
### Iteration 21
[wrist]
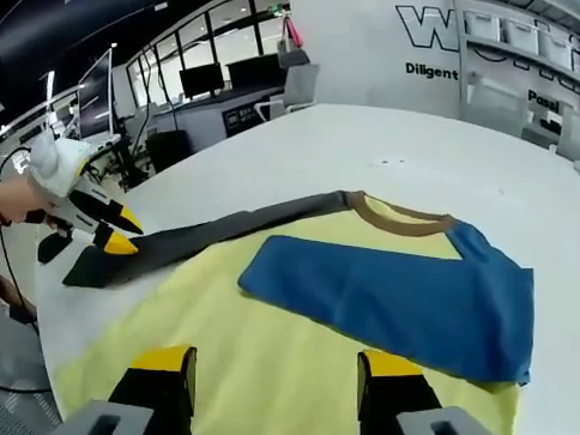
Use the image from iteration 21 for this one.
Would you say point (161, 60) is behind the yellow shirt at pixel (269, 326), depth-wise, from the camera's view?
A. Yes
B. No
A


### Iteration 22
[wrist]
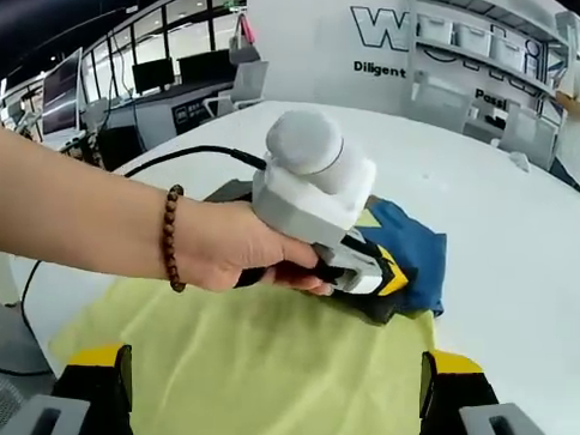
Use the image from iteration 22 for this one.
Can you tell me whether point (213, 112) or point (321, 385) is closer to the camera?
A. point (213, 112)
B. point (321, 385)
B


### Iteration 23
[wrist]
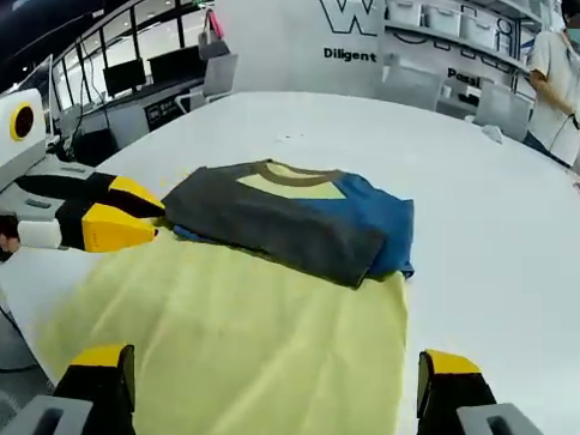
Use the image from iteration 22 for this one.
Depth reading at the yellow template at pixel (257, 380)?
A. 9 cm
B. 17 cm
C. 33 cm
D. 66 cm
B

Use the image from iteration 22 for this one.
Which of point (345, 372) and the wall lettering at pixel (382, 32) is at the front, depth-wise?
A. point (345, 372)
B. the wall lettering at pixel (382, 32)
A

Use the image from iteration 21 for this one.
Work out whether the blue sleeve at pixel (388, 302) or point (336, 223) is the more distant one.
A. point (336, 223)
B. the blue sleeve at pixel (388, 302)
A

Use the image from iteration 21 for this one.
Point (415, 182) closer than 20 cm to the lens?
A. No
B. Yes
A

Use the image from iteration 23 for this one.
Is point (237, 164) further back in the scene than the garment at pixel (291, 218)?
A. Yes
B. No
A

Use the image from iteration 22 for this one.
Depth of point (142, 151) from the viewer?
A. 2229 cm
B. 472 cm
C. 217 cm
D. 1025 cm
C

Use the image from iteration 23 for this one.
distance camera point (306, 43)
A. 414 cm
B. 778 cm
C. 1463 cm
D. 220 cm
D

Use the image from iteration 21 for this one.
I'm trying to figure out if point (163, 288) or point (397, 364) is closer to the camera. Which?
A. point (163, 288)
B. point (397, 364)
B

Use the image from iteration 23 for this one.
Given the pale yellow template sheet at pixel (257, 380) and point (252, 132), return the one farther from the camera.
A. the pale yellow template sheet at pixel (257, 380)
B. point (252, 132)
B

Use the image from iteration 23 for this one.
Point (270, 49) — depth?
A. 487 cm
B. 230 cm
B

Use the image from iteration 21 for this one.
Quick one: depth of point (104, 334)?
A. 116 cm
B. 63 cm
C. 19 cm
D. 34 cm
C

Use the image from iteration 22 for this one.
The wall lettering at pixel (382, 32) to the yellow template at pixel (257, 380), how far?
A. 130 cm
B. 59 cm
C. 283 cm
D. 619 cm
C

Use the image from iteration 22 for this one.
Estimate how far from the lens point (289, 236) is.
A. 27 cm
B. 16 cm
B

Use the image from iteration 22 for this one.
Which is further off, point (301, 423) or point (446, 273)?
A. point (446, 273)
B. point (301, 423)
A

